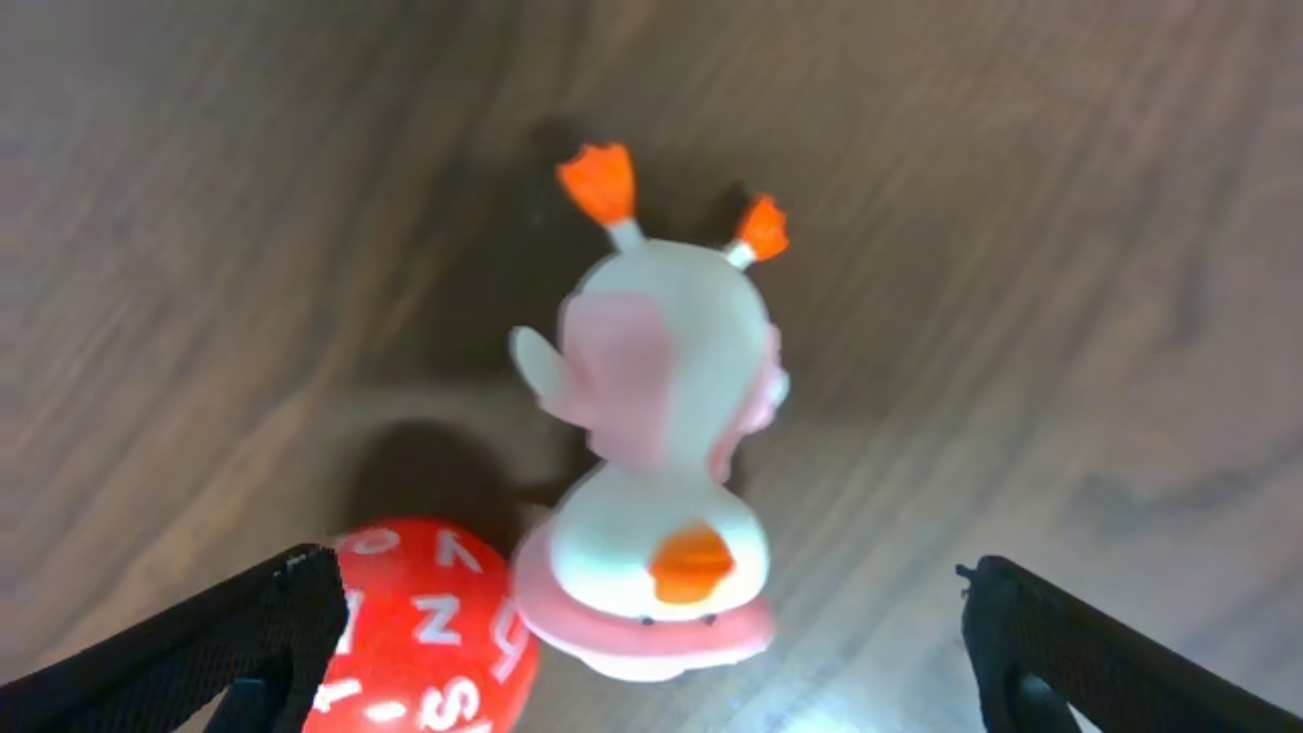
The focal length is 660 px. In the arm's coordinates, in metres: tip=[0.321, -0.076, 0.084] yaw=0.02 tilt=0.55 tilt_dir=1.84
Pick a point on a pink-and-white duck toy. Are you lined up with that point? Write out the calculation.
Pink-and-white duck toy: pixel (652, 426)
Where the gripper would land: (678, 549)
Gap right in the image ≈ -0.006 m
Gap up in the image ≈ 0.026 m
Image right, in the arm's axes = (cos(yaw), sin(yaw)) = (cos(0.02), sin(0.02)) = (1.000, 0.020)
Image up, in the arm's axes = (-sin(yaw), cos(yaw)) = (-0.020, 1.000)
Move = gap right * image right + gap up * image up = -0.006 * (1.000, 0.020) + 0.026 * (-0.020, 1.000) = (-0.007, 0.026) m
Target = tip + move = (0.321, -0.076) + (-0.007, 0.026) = (0.314, -0.050) m
Distance to move = sqrt((-0.007)^2 + 0.026^2) = 0.027 m
Lined up (within 0.02 m)? 0.027 >= 0.02, so no
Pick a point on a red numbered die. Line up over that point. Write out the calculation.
Red numbered die: pixel (418, 632)
Where the gripper would land: (678, 549)
Gap right in the image ≈ -0.055 m
Gap up in the image ≈ -0.018 m
Image right, in the arm's axes = (cos(yaw), sin(yaw)) = (cos(0.02), sin(0.02)) = (1.000, 0.020)
Image up, in the arm's axes = (-sin(yaw), cos(yaw)) = (-0.020, 1.000)
Move = gap right * image right + gap up * image up = -0.055 * (1.000, 0.020) + (-0.018) * (-0.020, 1.000) = (-0.055, -0.019) m
Target = tip + move = (0.321, -0.076) + (-0.055, -0.019) = (0.266, -0.095) m
Distance to move = sqrt((-0.055)^2 + (-0.019)^2) = 0.058 m
Lined up to begin with (within 0.02 m)? 0.058 >= 0.02, so no
